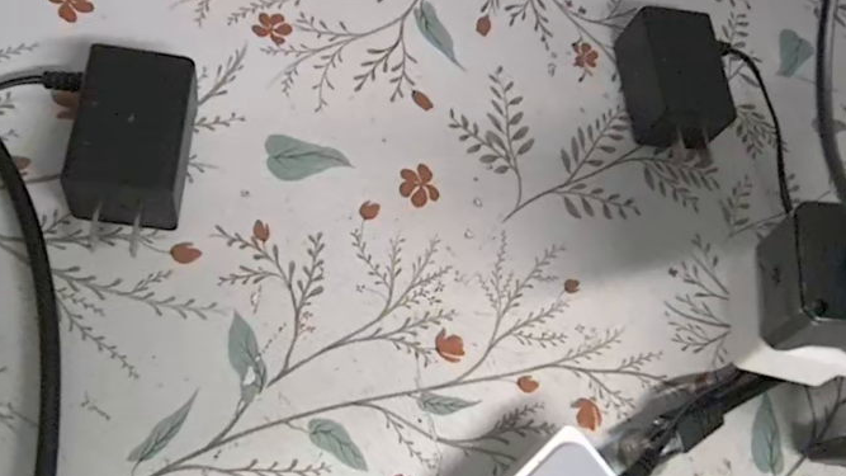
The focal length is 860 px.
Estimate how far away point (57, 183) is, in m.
0.29
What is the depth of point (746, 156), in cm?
38.1
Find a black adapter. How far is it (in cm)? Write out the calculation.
Position in the image: (128, 145)
Opposite edges: (116, 222), (141, 49)
Size in the image = √((141 − 116)² + (222 − 49)²) = 175 px
Actual size ≈ 5.3 cm
Depth = focal length × actual size ÷ size in the image = 860 × 5.3 ÷ 175 = 26.0 cm
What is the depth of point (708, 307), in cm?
34.4
